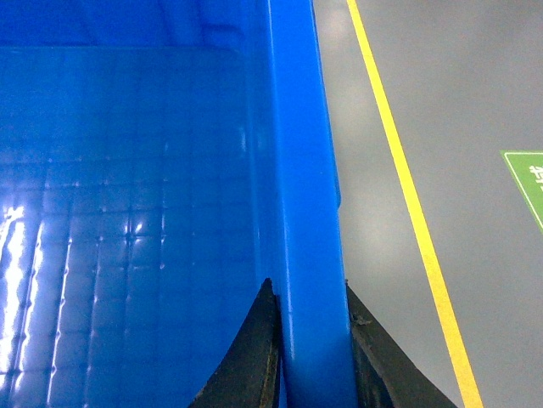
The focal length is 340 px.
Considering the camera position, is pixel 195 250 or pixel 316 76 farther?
pixel 195 250

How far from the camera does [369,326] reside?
0.254ft

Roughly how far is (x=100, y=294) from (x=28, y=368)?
0.057m

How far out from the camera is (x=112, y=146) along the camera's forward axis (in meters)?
0.255

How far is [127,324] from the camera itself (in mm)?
218

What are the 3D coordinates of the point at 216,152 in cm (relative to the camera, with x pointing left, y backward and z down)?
(4.6, -26.1, -4.5)

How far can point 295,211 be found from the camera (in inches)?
3.29

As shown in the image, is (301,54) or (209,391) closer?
(209,391)

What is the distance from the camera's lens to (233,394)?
0.199ft

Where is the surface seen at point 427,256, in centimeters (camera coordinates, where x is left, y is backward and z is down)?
(-54.0, -122.4, 16.5)

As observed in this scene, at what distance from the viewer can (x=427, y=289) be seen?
119.6 cm

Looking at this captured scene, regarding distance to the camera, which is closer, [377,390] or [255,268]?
[377,390]

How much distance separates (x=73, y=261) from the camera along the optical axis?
0.235 metres

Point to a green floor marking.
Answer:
(526,178)

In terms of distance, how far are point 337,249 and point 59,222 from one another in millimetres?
240

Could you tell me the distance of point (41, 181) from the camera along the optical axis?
0.830 ft

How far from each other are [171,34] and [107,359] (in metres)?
0.257

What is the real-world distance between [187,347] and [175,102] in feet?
0.602
